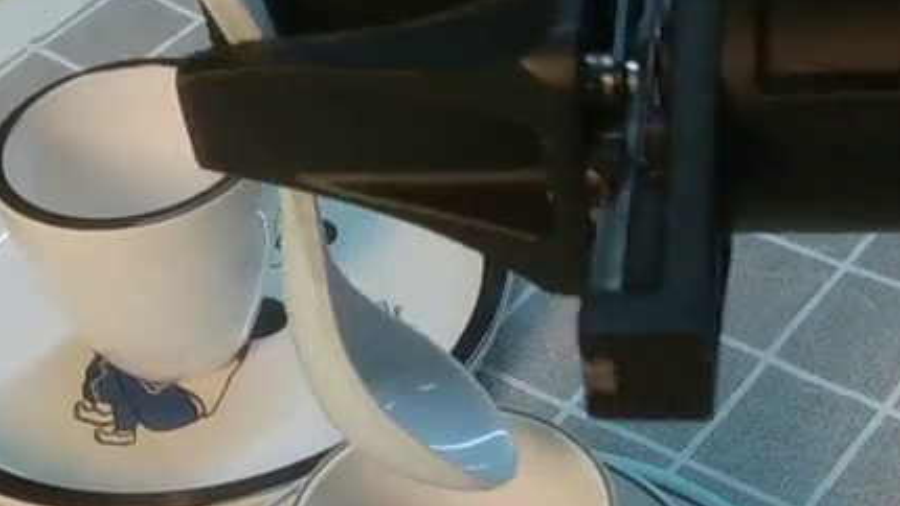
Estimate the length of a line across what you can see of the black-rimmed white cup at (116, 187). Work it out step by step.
Real size ≈ 9.3 cm
Edges: (43, 90), (239, 350)
Apparent size = √((239 − 43)² + (350 − 90)²) = 326 px
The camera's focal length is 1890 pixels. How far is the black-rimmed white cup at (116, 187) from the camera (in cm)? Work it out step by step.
Distance from the camera = focal length × real size ÷ apparent size = 1890 × 9.3 ÷ 326 = 53.9 cm
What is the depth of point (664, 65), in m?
0.293
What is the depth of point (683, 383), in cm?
26.9
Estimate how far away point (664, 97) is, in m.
0.289
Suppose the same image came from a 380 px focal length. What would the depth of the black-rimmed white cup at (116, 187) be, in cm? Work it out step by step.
Distance from the camera = focal length × real size ÷ apparent size = 380 × 9.3 ÷ 326 = 10.8 cm
